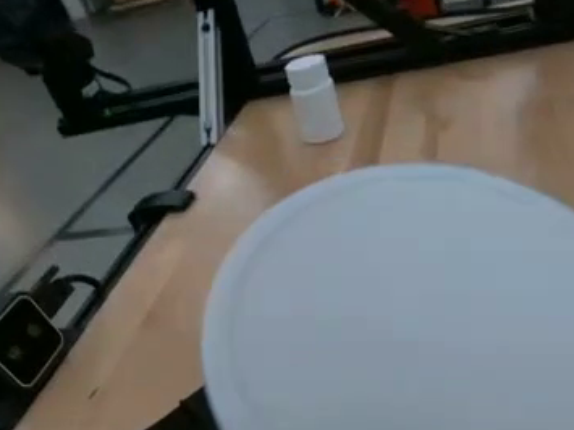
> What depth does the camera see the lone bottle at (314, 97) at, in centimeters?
45.7 cm.
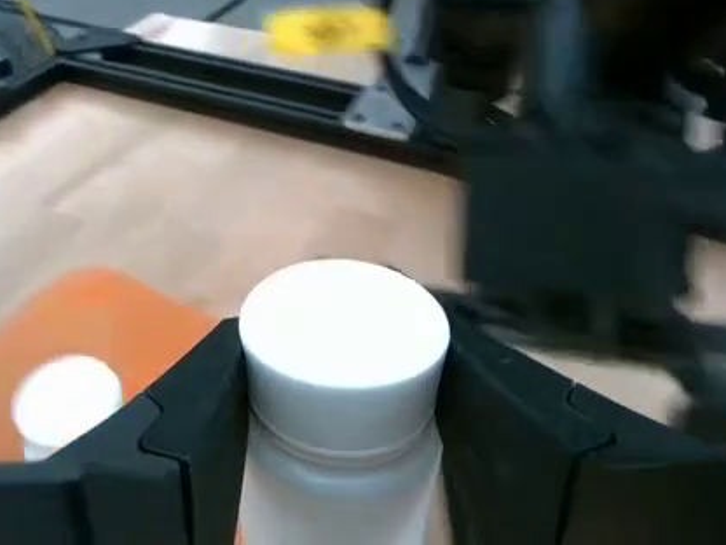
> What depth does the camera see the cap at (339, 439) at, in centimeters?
8.6 cm.
